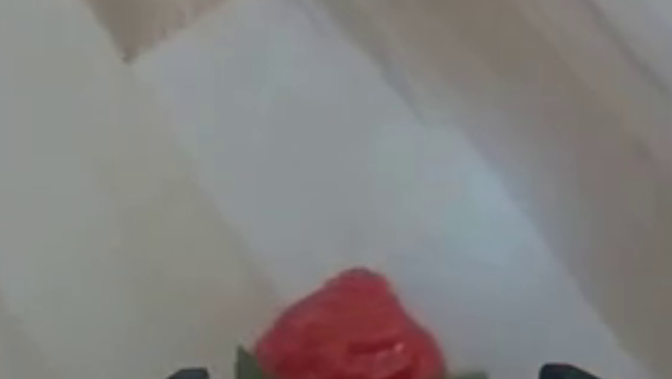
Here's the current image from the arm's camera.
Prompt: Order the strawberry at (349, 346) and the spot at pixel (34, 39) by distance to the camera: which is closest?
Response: The strawberry at (349, 346)

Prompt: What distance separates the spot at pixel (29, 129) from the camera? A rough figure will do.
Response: 15 cm

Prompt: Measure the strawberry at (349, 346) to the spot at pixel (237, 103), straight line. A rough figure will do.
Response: 6 cm

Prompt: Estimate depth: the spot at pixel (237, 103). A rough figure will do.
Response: 15 cm

